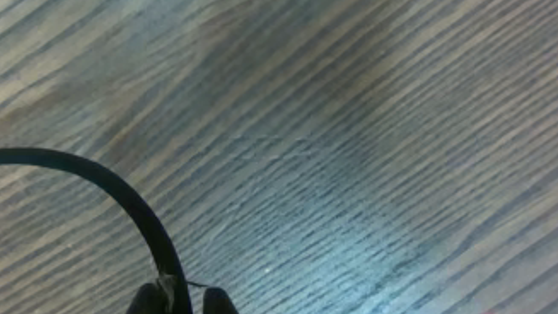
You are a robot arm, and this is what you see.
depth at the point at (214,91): 16 cm
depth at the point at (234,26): 16 cm
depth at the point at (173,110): 16 cm
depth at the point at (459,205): 18 cm
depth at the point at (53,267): 17 cm
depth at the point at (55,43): 15 cm
